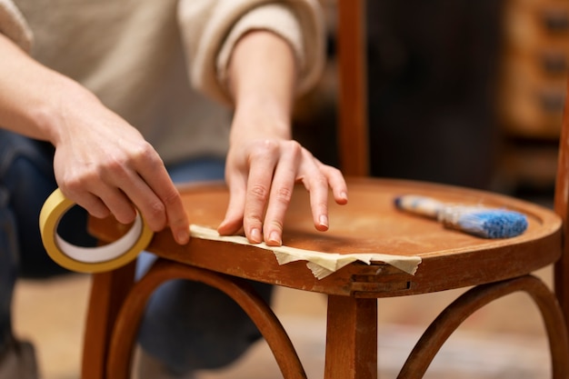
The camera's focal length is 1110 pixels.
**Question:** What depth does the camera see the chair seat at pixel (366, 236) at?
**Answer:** Seen from the camera, the chair seat at pixel (366, 236) lies at a depth of 100.9cm.

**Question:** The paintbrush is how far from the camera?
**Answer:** The distance from the camera to the paintbrush is 103.1cm.

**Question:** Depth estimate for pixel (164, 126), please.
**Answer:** Measured from the camera, pixel (164, 126) is 138.7cm away.

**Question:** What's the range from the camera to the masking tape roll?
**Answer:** The scene depth at the masking tape roll is 103.4cm.

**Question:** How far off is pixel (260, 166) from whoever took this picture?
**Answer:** The depth of pixel (260, 166) is 99.8cm.

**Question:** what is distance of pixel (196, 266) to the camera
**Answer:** As far as I can tell, pixel (196, 266) is 101.3cm from the camera.

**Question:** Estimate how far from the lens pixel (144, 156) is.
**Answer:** Pixel (144, 156) appears at a camera distance of 93.6cm.

